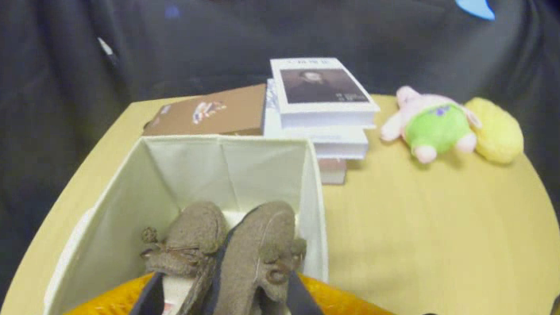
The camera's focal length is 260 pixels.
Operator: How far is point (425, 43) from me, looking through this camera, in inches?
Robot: roughly 25.8 in
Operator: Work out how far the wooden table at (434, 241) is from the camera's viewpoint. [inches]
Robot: roughly 13.4 in
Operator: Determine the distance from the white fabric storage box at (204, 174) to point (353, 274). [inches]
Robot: roughly 9.9 in
